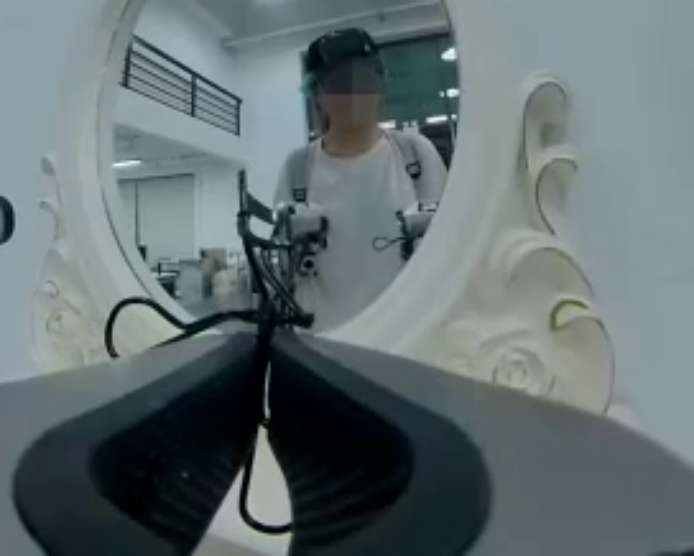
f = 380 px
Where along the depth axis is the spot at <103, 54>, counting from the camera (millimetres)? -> 395mm
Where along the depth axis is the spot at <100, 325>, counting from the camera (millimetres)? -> 419mm
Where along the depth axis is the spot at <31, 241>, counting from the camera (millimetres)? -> 507mm
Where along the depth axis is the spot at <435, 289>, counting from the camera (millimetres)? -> 313mm
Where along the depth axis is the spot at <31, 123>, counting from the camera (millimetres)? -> 482mm
